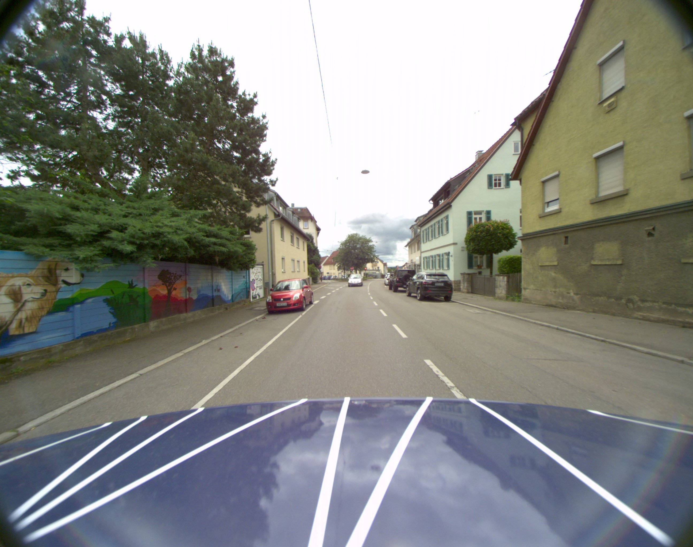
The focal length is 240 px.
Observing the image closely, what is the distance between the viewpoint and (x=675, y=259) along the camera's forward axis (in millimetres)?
6072

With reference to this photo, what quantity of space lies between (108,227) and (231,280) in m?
6.81

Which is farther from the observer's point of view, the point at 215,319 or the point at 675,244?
the point at 215,319

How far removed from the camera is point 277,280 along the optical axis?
19706mm

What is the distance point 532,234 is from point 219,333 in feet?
42.8

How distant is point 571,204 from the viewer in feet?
28.9

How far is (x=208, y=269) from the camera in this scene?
33.8 ft

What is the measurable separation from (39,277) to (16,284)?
1.03ft

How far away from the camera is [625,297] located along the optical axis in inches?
282

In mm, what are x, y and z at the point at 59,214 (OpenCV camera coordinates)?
(-5664, -1210, 4784)

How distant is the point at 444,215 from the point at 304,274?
19058 mm

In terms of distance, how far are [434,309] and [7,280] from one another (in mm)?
11913

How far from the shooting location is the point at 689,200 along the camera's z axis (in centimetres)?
580

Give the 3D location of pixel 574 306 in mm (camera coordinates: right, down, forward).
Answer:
(8171, 1080, 8756)

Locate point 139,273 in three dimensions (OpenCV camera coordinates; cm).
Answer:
(-483, -6, 565)

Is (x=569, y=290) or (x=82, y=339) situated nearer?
(x=82, y=339)

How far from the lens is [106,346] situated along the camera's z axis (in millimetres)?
5743

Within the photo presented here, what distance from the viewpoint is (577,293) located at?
8649 mm

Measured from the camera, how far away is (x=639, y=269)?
682 cm

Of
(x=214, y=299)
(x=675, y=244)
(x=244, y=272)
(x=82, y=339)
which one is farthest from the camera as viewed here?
(x=244, y=272)

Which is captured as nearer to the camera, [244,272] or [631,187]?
[631,187]

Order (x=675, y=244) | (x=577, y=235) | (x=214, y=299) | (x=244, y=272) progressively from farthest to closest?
(x=244, y=272) → (x=214, y=299) → (x=577, y=235) → (x=675, y=244)

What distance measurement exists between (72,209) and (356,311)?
29.3 feet
